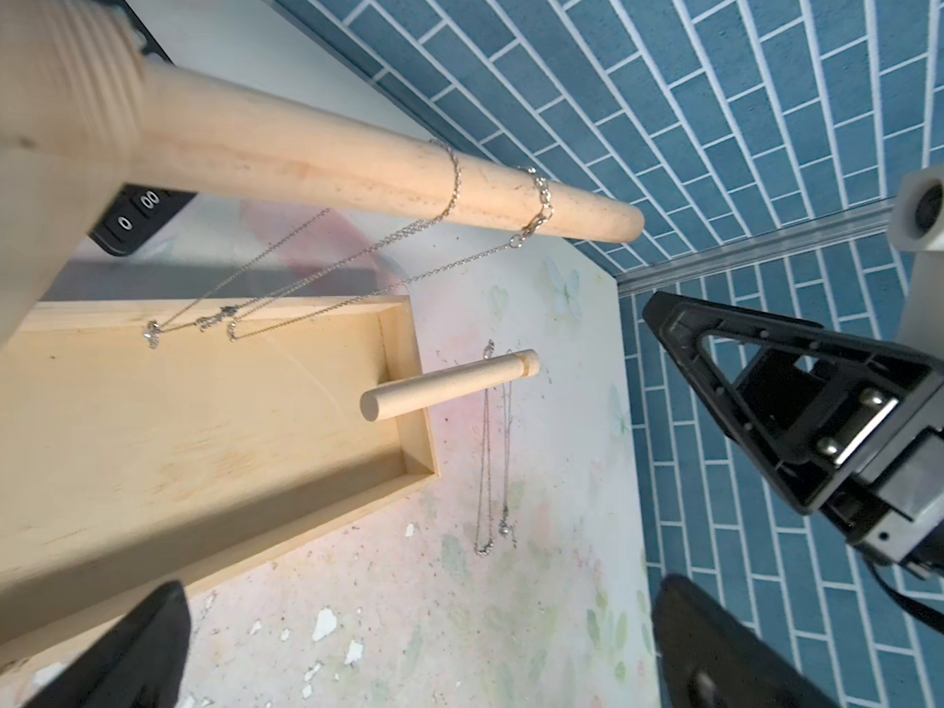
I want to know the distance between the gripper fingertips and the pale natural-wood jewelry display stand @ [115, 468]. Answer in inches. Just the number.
9.5
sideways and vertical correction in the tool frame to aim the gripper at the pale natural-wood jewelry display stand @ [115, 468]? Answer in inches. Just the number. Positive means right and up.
[-6.7, -4.0]
